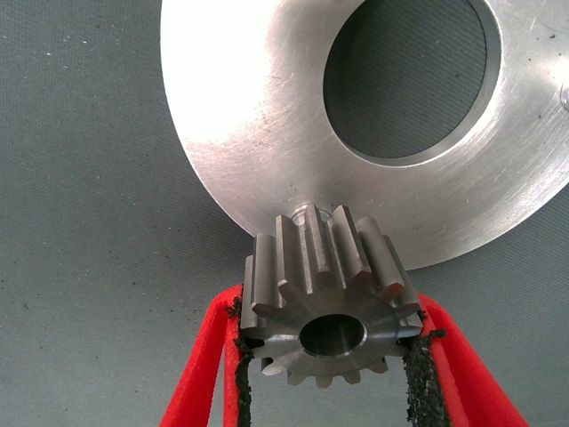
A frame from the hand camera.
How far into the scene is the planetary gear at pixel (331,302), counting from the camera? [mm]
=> About 73 mm from the camera.
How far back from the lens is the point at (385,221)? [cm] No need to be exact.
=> Close to 12 cm.
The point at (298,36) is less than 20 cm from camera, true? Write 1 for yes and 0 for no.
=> 1
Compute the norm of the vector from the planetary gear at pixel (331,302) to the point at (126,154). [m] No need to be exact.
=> Looks like 0.08 m.
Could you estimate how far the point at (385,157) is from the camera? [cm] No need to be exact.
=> Looks like 11 cm.
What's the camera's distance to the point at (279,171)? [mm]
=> Roughly 109 mm.
